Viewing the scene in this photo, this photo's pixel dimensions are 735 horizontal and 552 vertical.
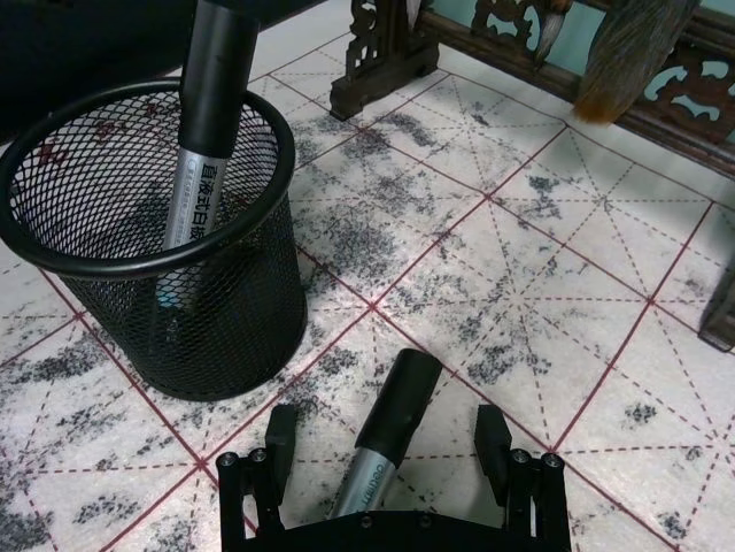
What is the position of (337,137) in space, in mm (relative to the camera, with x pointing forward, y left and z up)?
(294, 18, 90)

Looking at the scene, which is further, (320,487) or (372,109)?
(372,109)

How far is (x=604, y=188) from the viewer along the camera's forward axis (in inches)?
10.65

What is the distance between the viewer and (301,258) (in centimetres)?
23.5

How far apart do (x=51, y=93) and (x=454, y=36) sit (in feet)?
0.918

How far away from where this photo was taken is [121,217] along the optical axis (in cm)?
23.7

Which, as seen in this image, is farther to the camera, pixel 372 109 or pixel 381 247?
pixel 372 109

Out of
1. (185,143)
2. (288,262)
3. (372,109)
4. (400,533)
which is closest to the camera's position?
(400,533)

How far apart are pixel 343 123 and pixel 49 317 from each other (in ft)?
0.667

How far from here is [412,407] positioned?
0.573ft

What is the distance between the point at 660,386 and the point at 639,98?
13.5cm

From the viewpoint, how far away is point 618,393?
194mm

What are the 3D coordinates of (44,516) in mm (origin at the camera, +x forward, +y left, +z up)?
(163, 116, -87)

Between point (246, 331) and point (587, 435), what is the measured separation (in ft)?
0.469

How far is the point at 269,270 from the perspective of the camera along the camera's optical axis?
0.507 ft

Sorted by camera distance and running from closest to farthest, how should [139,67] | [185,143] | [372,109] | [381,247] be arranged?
[185,143]
[381,247]
[372,109]
[139,67]

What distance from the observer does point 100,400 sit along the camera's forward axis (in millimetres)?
189

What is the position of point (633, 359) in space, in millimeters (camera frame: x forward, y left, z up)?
(203, -122, -38)

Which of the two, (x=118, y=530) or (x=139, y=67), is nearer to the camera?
(x=118, y=530)

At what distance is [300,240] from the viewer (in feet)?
0.791

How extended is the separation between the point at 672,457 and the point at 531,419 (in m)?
0.056

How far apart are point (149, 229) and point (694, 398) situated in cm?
27.3

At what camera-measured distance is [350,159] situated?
0.280m
